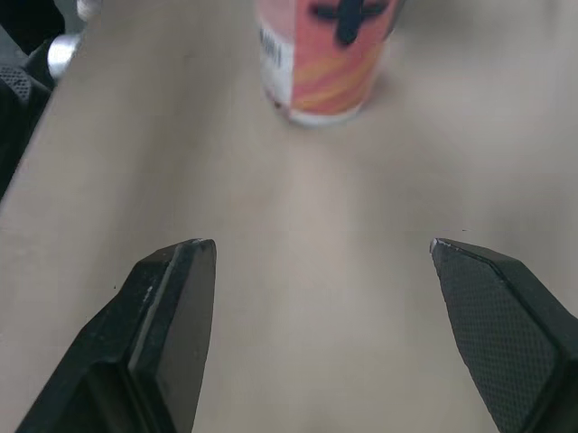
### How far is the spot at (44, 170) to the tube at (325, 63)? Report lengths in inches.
Around 5.5 inches, point to point.

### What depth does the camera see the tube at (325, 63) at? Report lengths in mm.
Approximately 146 millimeters.

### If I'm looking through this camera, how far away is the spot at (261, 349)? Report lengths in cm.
Approximately 13.6 centimeters.

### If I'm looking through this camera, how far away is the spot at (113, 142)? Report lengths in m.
That's 0.173 meters.

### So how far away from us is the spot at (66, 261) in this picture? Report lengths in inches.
The depth is 6.0 inches.

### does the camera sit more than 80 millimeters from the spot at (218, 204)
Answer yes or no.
yes

